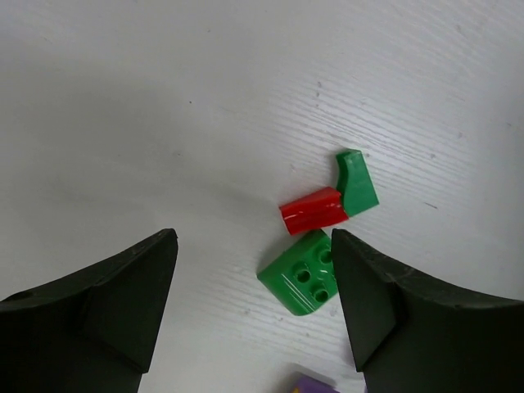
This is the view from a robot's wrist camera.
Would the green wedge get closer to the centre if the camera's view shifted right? yes
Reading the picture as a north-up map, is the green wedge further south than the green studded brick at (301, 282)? no
